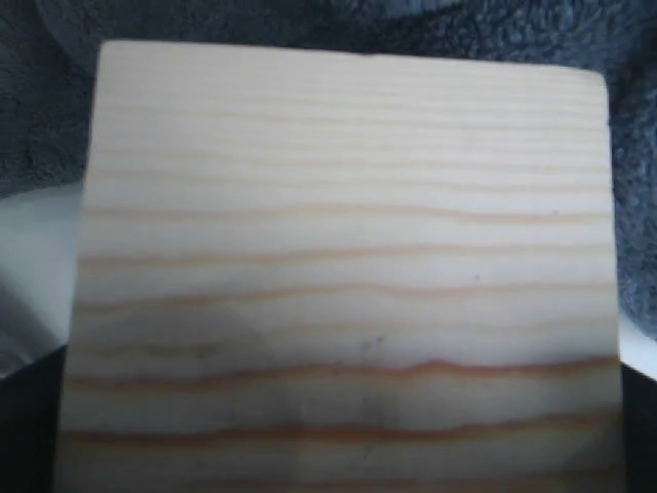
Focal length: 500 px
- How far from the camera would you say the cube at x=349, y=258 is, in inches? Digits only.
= 2.6
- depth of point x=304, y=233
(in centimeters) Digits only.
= 6.5
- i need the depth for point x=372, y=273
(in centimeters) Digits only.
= 6.5
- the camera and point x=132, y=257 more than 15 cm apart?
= No
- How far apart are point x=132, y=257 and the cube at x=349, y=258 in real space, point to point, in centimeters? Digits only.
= 2.7
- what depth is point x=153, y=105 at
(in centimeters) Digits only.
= 6.6
